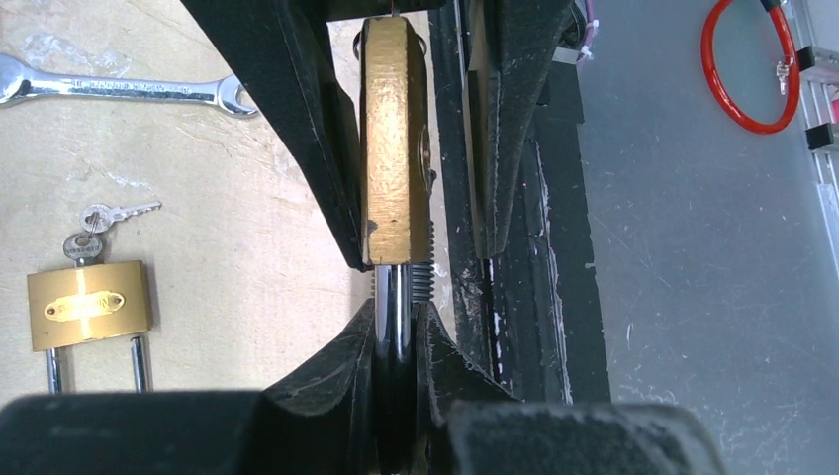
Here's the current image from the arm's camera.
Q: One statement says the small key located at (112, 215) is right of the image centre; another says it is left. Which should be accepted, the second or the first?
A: The second.
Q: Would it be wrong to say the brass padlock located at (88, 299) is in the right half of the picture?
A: Yes.
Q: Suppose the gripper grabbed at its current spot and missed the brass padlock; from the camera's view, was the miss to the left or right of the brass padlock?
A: Right.
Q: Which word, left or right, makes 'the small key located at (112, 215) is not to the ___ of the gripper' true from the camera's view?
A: Right.
